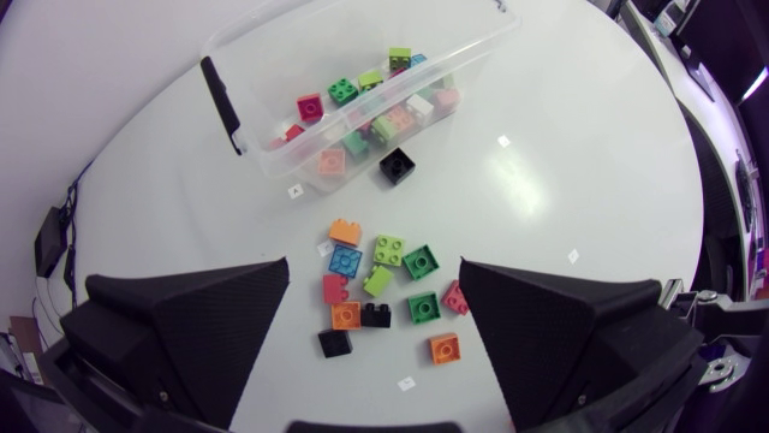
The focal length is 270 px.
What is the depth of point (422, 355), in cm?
28.4
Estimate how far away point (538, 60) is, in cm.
39.2
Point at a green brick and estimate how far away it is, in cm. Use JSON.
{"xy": [423, 302], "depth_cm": 28.4}
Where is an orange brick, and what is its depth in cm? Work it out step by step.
Location: (345, 232)
Opposite edges: (330, 227), (359, 235)
Size in pixels = sqrt((359 - 330)**2 + (235 - 227)**2) = 30 px
Real size ~ 3.4 cm
Depth = focal length * real size / size in pixels = 270 * 3.4 / 30 = 30.6 cm
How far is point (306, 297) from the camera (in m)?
0.309
